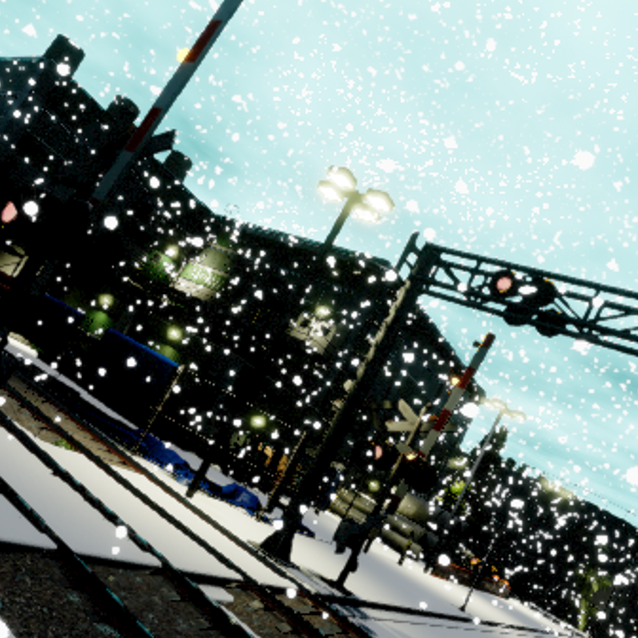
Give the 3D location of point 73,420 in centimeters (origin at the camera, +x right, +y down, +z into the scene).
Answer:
(-737, 304, 1764)

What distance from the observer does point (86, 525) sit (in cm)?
909

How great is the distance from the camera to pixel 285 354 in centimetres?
3806

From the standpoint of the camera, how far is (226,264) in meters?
44.1

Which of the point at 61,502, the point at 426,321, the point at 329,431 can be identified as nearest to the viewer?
the point at 61,502

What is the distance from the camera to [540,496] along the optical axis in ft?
224

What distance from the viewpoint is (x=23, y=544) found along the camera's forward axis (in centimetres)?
709

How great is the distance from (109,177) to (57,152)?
33.3 m

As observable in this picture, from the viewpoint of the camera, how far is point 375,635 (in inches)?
541

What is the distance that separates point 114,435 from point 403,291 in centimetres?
1053

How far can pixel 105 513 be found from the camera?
1006cm

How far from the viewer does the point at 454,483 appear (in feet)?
241

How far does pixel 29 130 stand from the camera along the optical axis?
113 ft

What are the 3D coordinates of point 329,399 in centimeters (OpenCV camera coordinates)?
(23, 205, 1536)

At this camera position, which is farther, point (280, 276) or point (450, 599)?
point (280, 276)

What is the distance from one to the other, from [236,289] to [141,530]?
107ft

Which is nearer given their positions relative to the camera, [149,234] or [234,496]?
[234,496]

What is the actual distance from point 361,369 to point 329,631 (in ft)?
20.7

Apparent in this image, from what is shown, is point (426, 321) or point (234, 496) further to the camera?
point (426, 321)

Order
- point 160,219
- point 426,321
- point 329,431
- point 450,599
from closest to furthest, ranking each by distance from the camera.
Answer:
point 329,431 → point 450,599 → point 426,321 → point 160,219

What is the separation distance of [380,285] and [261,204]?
89.6 ft

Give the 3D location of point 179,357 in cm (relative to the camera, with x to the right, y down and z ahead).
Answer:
(-726, 203, 3092)

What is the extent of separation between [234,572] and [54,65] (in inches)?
1300
